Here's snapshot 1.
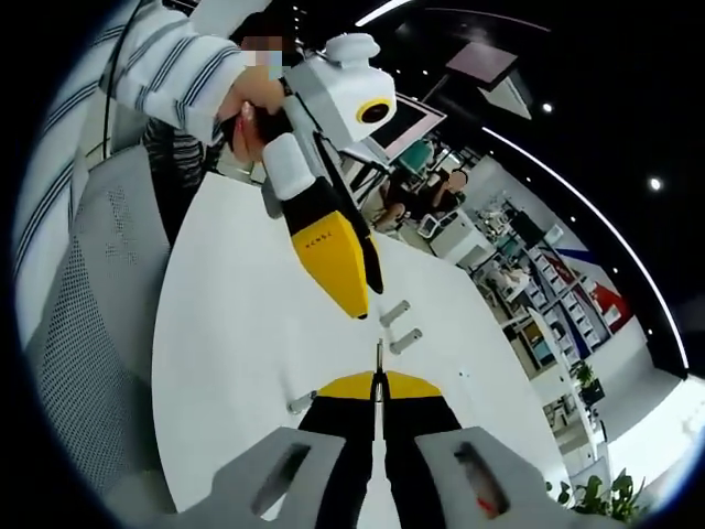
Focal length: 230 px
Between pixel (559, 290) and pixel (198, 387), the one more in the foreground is pixel (198, 387).
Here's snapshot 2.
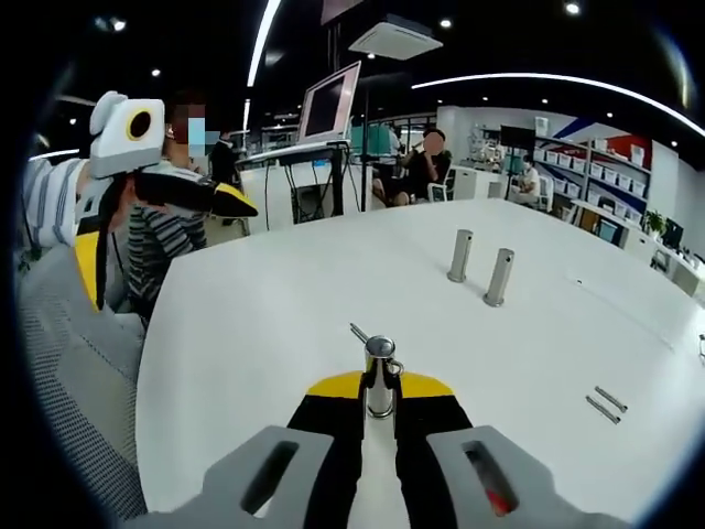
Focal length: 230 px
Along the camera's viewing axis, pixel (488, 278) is 293 mm out.
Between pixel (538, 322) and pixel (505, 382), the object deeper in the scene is pixel (538, 322).
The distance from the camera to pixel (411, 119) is 5099 mm.
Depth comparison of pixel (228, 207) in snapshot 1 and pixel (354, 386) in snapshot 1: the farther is pixel (228, 207) in snapshot 1.
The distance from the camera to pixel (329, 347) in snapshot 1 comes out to 334 mm.
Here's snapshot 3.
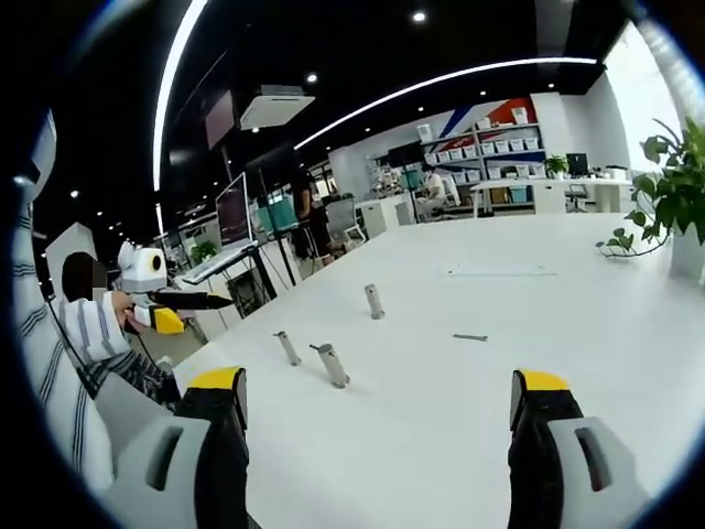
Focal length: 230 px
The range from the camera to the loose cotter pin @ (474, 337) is 308 mm.
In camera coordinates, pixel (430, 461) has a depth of 159 mm.
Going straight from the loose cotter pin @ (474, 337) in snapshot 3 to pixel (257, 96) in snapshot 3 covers 3163 mm.
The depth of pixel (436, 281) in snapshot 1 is 788 mm.
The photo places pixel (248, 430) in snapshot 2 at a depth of 114 mm.
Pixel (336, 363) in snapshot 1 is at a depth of 322 mm.
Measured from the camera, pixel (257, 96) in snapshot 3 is 2007 mm away.
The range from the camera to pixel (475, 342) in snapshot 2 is 193 mm.
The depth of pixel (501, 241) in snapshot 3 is 632 mm.
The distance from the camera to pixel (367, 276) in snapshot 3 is 669 mm.
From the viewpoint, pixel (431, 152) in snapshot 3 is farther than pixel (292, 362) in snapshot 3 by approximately 4491 mm.
